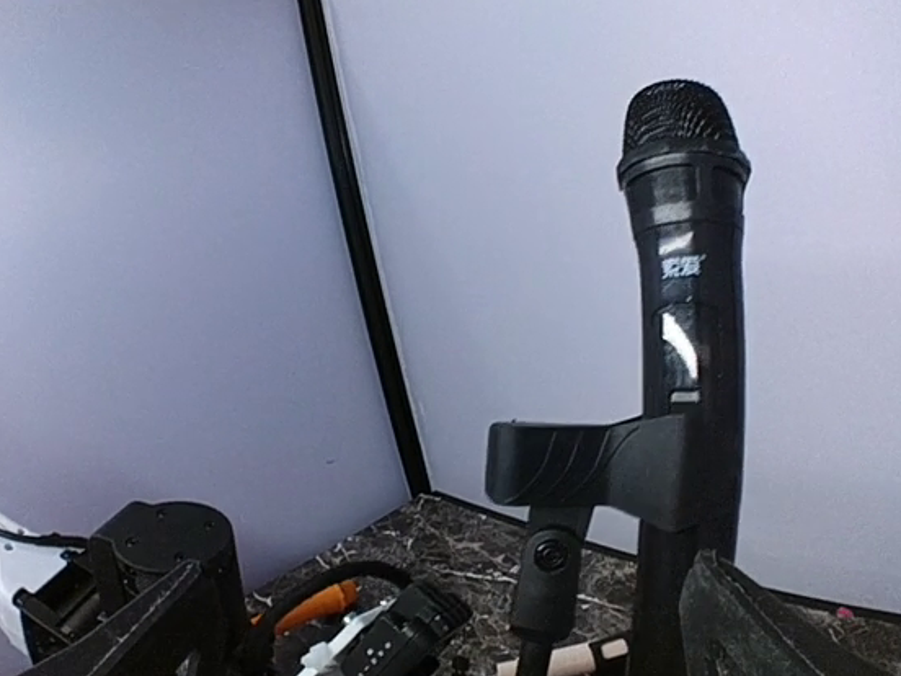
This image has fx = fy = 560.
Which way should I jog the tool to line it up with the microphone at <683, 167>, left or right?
Pretty sure it's right.
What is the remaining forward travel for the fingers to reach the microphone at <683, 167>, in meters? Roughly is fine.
Approximately 0.11 meters.
